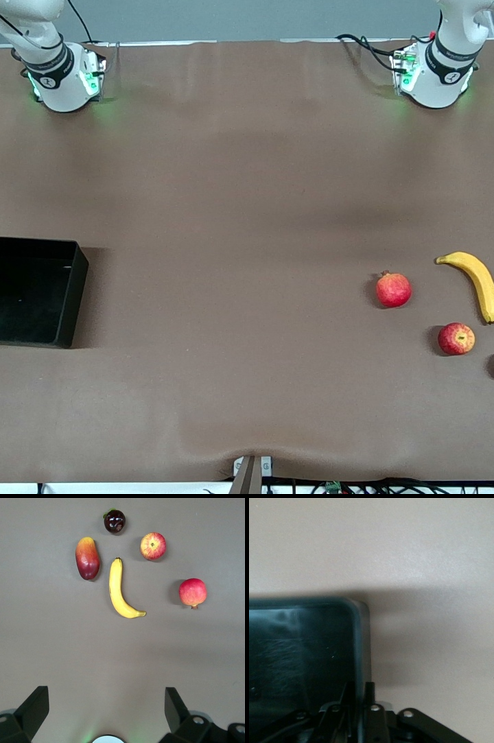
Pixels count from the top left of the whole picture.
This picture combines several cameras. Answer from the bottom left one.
**Question:** the depth at point (4, 609)? In centimetres, please.
**Answer:** Approximately 65.3 cm.

**Question:** i need the depth for the apple at (153, 546)
In centimetres, please.
**Answer:** Approximately 53.9 cm.

**Question:** Work out how far the banana at (120, 592) is from the camera's viewpoint. In centimetres, please.
**Answer:** Approximately 59.3 cm.

**Question:** Estimate the camera's range to point (163, 650). In centimetres, please.
**Answer:** Approximately 64.6 cm.

**Question:** hey which is further back, point (191, 719) or point (56, 552)
**Answer:** Point (56, 552).

**Question:** what depth is point (244, 683) at
In centimetres, please.
**Answer:** Approximately 64.8 cm.

